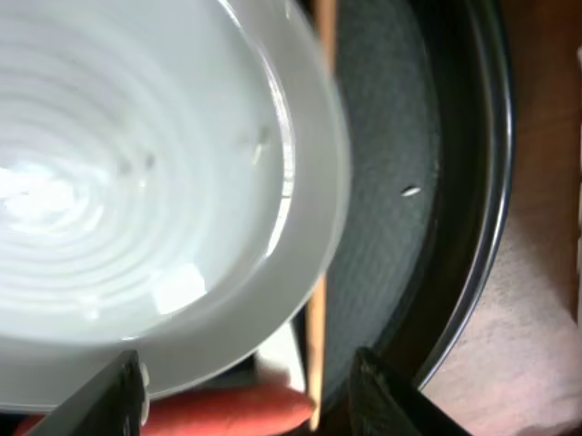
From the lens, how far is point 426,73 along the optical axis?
15.9 centimetres

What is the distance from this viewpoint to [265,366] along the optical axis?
0.21m

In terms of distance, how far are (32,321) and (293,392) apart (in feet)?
0.38

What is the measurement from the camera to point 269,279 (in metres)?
0.18

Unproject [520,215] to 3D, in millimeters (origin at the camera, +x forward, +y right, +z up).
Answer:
(209, 102, 1)

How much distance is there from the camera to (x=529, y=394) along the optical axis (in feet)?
0.94

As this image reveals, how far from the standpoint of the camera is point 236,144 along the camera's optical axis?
5.93 inches

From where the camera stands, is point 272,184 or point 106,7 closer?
point 106,7

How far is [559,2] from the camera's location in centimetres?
16.1

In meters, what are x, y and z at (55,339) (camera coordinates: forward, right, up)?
(0.172, -0.095, -0.049)

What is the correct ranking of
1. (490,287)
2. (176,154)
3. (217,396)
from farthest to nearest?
(490,287), (217,396), (176,154)

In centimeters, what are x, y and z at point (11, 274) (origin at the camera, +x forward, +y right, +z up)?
(15.3, -10.2, -2.1)

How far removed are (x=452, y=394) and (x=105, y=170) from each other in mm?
231

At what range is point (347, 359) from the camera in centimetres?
22.7

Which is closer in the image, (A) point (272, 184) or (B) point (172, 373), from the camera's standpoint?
(A) point (272, 184)

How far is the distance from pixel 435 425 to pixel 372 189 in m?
0.12

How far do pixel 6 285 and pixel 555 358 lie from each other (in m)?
0.29

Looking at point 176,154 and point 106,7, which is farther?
point 176,154

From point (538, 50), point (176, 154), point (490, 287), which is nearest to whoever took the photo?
point (176, 154)

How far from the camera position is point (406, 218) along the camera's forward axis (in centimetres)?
19.0

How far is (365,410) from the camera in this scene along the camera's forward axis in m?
0.08

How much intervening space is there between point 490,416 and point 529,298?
0.10m

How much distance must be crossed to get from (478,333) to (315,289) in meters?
0.11
